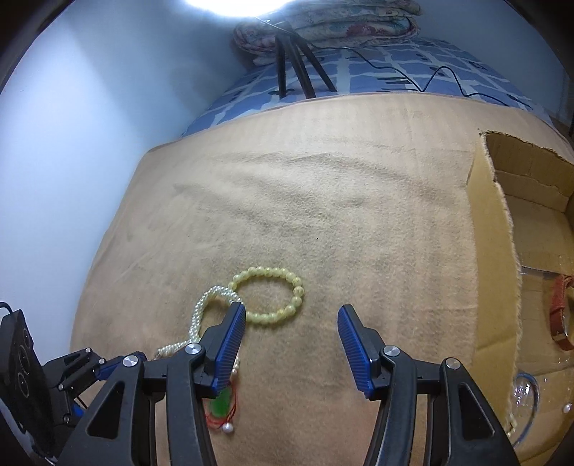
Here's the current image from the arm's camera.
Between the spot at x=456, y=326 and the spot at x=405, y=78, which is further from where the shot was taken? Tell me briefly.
The spot at x=405, y=78, by depth.
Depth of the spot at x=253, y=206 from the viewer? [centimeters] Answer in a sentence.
The camera is 22.8 centimetres from the spot at x=253, y=206.
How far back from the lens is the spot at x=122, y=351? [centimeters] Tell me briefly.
19.7 centimetres from the camera.
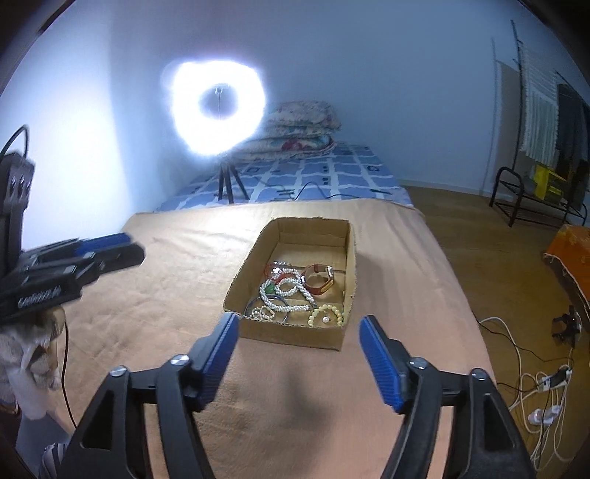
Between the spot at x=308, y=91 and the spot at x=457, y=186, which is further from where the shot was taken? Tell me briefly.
The spot at x=457, y=186, by depth.
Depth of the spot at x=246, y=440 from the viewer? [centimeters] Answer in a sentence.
The camera is 20.1 centimetres from the spot at x=246, y=440.
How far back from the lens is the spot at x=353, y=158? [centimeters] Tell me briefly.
115.9 centimetres from the camera.
